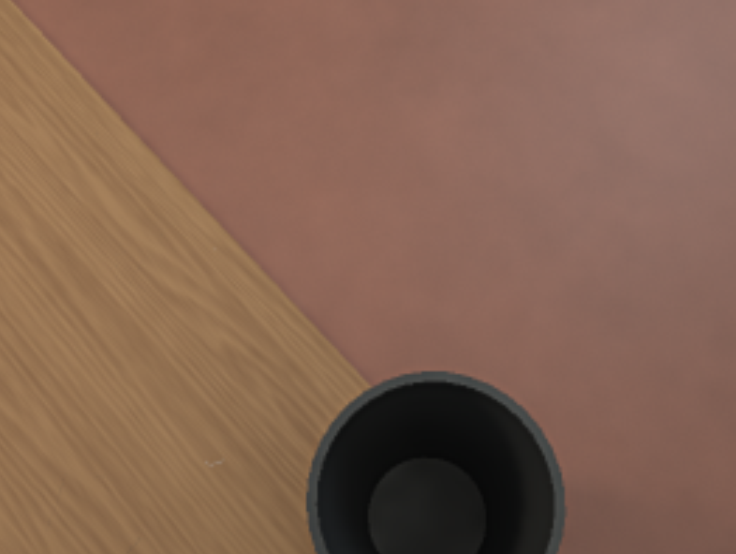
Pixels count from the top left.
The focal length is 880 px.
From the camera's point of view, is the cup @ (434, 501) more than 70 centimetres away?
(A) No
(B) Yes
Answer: A
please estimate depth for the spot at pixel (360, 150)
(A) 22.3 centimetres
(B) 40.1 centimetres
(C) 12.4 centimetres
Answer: B
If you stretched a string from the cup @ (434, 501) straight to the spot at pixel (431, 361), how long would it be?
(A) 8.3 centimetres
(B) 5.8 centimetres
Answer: B
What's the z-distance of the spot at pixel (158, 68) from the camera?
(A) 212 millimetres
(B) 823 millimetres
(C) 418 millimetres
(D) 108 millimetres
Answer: C
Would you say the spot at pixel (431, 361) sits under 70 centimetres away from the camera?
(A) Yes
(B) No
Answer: A
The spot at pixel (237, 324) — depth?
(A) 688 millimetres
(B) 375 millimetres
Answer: B
